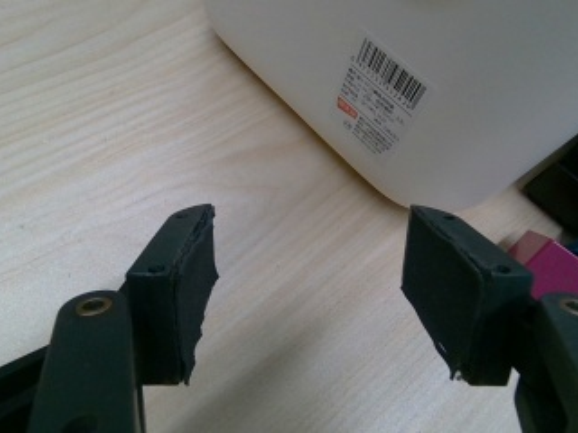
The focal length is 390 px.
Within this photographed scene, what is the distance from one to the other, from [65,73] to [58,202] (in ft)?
0.23

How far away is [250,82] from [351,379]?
0.457 ft

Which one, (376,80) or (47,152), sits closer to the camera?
(376,80)

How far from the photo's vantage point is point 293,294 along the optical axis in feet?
0.47

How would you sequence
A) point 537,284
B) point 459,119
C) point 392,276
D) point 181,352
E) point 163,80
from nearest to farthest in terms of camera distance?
1. point 181,352
2. point 459,119
3. point 537,284
4. point 392,276
5. point 163,80

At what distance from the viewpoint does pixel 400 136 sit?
0.424ft

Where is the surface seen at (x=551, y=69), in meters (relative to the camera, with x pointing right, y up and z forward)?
(0.061, 0.034, 0.093)

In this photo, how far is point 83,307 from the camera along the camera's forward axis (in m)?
0.07

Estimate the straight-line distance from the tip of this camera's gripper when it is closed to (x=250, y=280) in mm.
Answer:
39

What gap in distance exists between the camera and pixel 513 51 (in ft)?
0.30

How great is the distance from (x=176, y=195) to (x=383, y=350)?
0.10 meters

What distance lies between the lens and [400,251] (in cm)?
15.8

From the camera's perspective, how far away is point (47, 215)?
143 millimetres

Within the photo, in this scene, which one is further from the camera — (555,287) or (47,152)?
(47,152)

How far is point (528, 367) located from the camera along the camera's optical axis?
6.8cm

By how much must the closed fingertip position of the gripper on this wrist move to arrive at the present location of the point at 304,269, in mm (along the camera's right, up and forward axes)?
(-1, -13, 35)

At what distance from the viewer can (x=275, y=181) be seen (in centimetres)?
16.5

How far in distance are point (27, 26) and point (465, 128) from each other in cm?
20.3

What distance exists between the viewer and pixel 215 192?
6.23 inches

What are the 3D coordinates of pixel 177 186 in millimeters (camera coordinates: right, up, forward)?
(-45, 12, 157)

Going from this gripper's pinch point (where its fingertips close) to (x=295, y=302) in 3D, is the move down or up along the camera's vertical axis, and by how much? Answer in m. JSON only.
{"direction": "down", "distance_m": 0.023}

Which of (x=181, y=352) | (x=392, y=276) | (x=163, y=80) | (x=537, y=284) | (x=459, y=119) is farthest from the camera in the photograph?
(x=163, y=80)

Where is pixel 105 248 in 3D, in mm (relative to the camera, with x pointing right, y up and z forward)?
(-67, -12, 141)

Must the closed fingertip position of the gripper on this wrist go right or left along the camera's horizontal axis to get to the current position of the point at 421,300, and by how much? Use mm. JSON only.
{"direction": "right", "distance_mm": 25}

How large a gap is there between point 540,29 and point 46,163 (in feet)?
0.55

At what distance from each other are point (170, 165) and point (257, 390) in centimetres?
9.4
